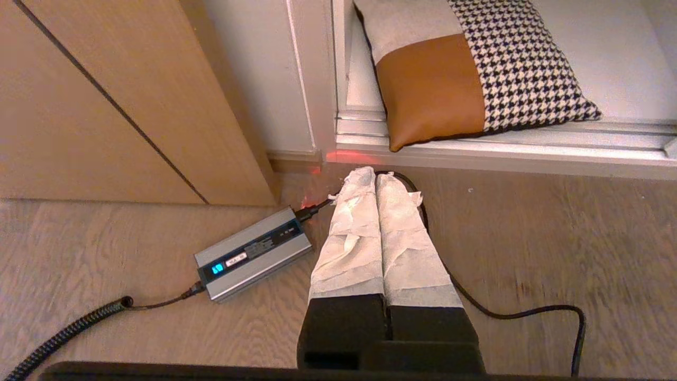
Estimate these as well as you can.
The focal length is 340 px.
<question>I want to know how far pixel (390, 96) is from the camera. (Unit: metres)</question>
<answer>0.721 metres</answer>
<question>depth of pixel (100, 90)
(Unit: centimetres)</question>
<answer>44.8 centimetres</answer>
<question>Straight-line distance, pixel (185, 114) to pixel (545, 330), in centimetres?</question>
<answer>75.7 centimetres</answer>
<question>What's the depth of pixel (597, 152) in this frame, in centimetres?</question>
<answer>75.4 centimetres</answer>
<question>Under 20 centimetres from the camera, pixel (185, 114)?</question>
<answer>no</answer>
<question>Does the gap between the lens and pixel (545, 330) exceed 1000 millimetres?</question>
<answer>no</answer>
